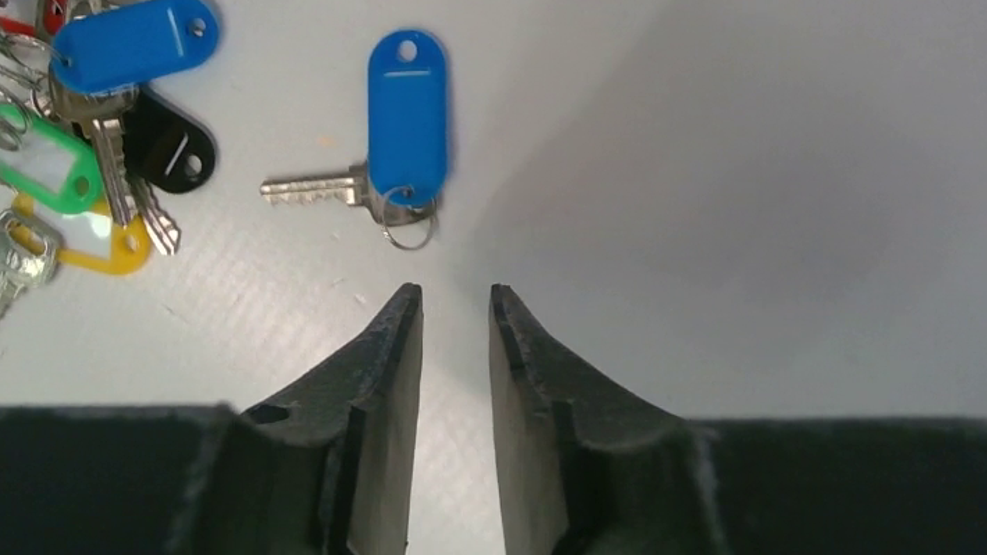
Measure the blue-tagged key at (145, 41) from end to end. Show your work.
Physical span ≈ 5.0 cm
Opposite edges: (51, 67), (218, 22)
Span in the image = sqrt((218 - 51)^2 + (67 - 22)^2) = 173 px
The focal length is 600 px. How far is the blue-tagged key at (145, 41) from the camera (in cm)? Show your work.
Depth = focal length * physical span / span in the image = 600 * 5.0 / 173 = 17.3 cm
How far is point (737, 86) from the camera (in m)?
0.155
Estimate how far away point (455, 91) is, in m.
0.166
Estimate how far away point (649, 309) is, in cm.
16.1
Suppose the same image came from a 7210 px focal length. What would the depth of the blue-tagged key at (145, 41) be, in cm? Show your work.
Depth = focal length * physical span / span in the image = 7210 * 5.0 / 173 = 208.4 cm
